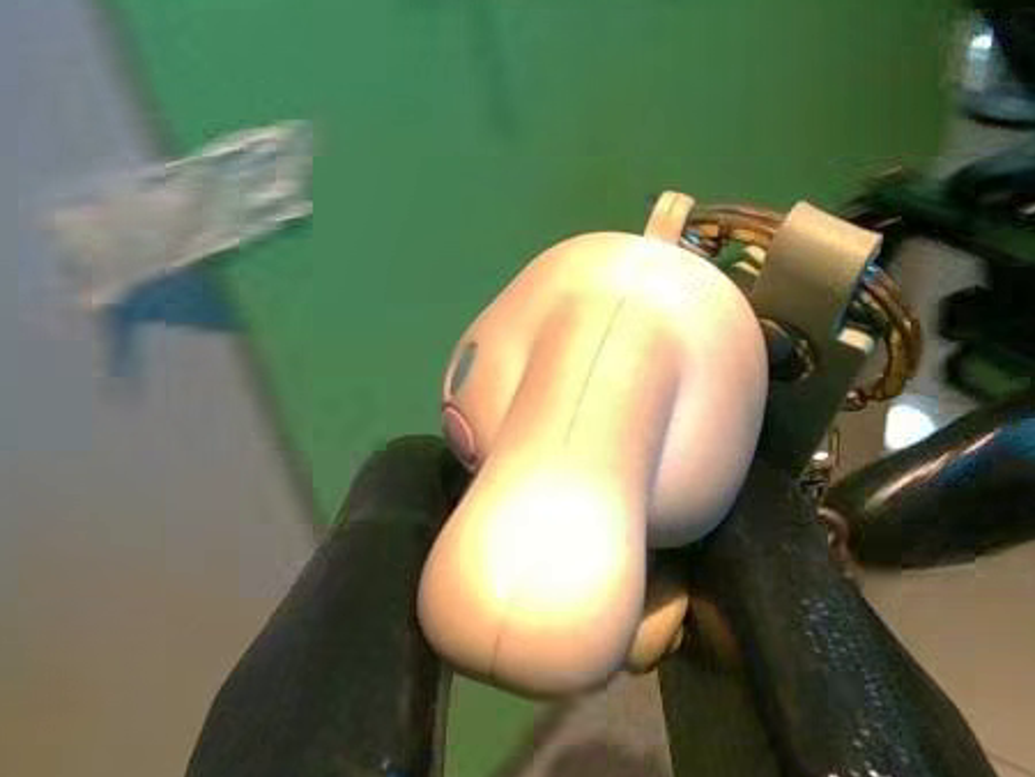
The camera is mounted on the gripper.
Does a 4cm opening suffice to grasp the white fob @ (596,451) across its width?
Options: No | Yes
Yes
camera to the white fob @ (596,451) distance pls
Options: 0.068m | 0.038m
0.068m
